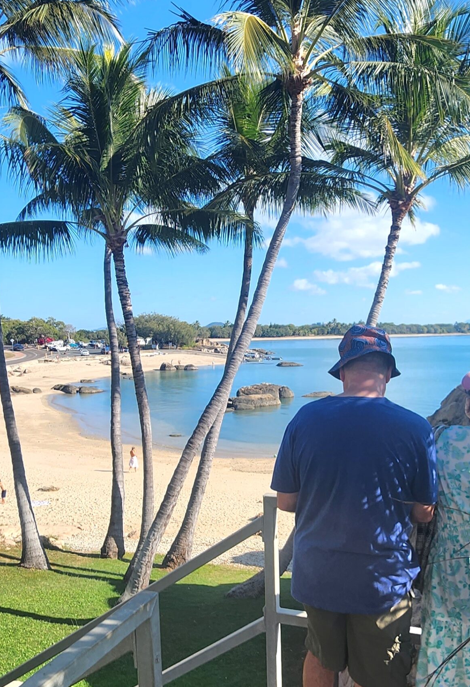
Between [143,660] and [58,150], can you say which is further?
[58,150]

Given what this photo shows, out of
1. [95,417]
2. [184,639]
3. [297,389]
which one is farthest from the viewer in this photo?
[297,389]

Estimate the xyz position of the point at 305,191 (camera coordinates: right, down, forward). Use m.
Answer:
(1.42, -3.06, 12.89)

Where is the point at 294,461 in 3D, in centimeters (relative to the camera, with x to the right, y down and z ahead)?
(21, 41, 227)

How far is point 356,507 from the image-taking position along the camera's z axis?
2121 mm

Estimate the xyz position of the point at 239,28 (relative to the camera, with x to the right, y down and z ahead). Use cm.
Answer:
(7, -419, 848)

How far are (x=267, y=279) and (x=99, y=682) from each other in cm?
634

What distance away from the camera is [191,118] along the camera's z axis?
11.1 metres

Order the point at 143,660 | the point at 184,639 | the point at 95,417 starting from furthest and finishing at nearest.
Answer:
the point at 95,417
the point at 184,639
the point at 143,660

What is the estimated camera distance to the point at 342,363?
2341mm

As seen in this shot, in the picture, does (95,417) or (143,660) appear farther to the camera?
(95,417)

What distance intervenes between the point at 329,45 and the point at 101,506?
1572 cm

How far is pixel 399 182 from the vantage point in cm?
1132

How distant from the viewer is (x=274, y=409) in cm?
5558

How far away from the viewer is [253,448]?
1453 inches

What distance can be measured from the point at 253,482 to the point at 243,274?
47.1 ft

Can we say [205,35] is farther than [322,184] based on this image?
No

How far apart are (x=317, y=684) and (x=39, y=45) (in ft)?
43.2

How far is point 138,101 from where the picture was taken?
41.7 feet

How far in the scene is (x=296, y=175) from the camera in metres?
10.5

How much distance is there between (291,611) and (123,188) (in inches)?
406

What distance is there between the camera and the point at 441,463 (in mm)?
2203

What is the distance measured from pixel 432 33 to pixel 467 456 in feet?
33.9
